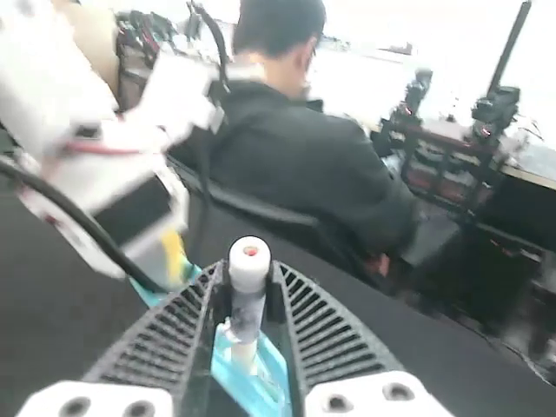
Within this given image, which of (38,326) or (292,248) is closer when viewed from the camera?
(38,326)

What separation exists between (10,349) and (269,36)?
639 millimetres

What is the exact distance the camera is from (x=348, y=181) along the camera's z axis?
26.35 inches

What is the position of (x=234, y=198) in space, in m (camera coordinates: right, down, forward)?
(-0.091, -0.018, 0.690)

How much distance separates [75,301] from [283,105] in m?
0.456

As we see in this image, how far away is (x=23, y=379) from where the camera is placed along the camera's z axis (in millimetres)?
339

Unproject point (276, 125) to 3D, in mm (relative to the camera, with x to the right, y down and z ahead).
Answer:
(-15, -143, 670)

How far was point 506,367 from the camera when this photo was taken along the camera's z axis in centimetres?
43.1

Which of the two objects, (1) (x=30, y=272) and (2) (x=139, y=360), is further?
(1) (x=30, y=272)

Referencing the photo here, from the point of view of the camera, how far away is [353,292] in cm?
51.0

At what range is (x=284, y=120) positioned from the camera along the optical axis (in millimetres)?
671

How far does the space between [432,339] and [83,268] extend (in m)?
0.420

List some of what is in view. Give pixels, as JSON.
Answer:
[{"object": "white pen", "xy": [249, 261]}]

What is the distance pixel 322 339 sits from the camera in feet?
0.314

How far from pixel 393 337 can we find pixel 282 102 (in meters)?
0.455

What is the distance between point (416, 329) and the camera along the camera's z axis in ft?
1.526

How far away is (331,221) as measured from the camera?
681 mm

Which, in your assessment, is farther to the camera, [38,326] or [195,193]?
[195,193]
